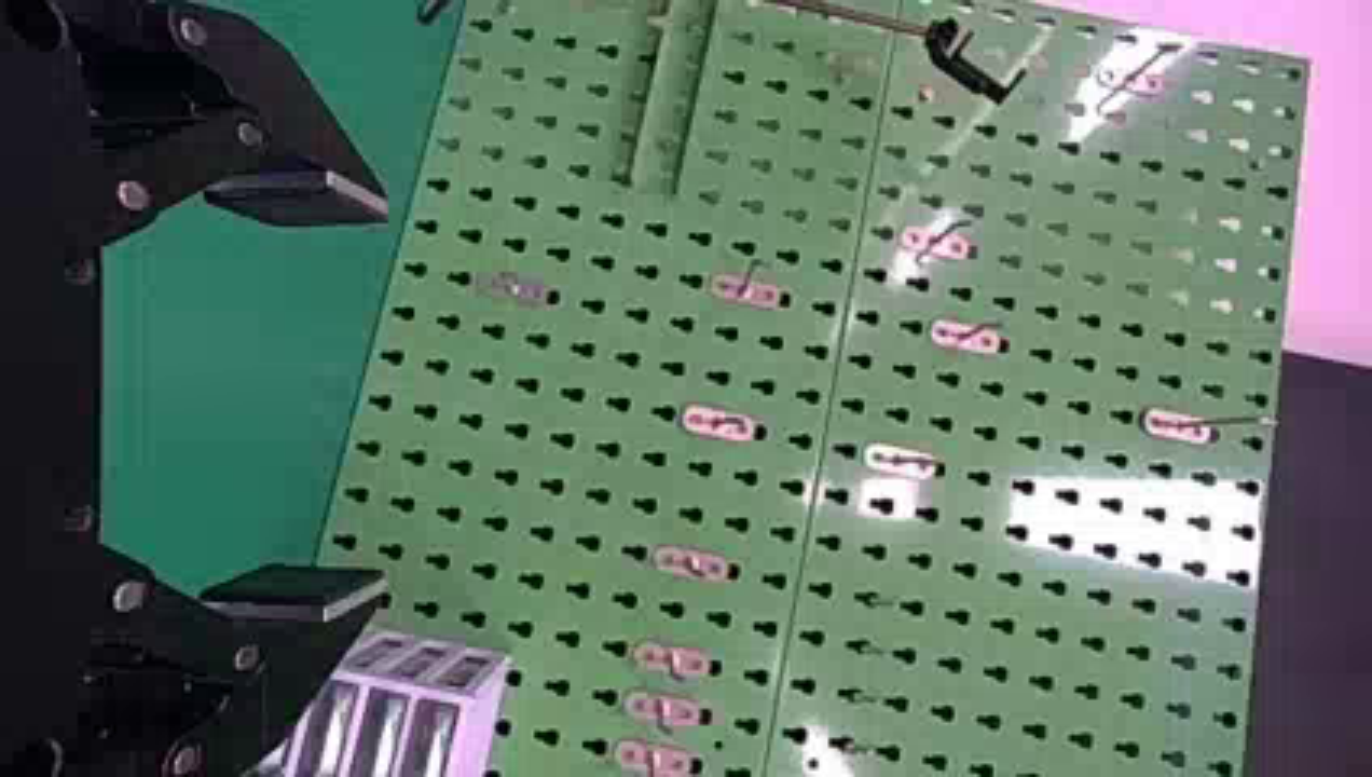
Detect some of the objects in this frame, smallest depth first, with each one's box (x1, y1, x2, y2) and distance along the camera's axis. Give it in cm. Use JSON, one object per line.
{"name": "black tool", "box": [767, 0, 1026, 104], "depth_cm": 69.2}
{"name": "pink pegboard hook", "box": [625, 690, 712, 735], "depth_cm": 71.1}
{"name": "pink pegboard hook", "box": [634, 641, 712, 680], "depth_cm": 71.6}
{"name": "pink pegboard hook", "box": [654, 547, 738, 583], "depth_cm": 73.0}
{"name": "pink pegboard hook", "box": [683, 405, 757, 444], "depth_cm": 74.6}
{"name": "pink pegboard hook", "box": [864, 444, 942, 479], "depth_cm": 75.0}
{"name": "green pegboard", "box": [320, 0, 1304, 777], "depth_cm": 75.6}
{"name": "pink pegboard hook", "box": [1142, 408, 1278, 447], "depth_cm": 76.4}
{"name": "pink pegboard hook", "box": [712, 265, 786, 311], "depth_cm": 76.7}
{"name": "pink pegboard hook", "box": [932, 321, 1006, 356], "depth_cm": 76.8}
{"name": "pink pegboard hook", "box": [900, 220, 974, 265], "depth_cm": 78.0}
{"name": "pink pegboard hook", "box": [1097, 68, 1165, 97], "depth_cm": 81.3}

